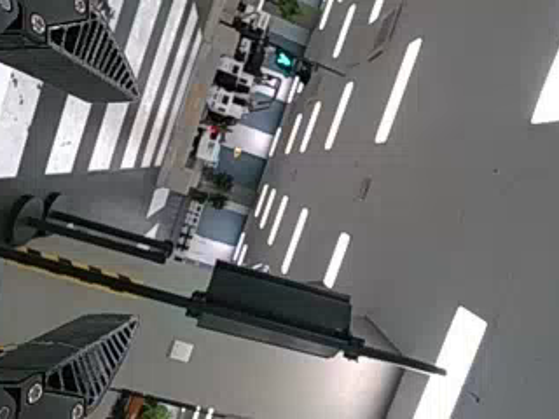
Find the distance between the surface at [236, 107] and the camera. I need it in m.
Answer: 9.73 metres
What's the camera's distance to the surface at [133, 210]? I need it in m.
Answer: 5.29 metres
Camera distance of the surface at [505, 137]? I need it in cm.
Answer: 242 centimetres
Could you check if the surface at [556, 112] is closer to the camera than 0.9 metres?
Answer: Nope
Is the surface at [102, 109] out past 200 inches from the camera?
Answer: Nope
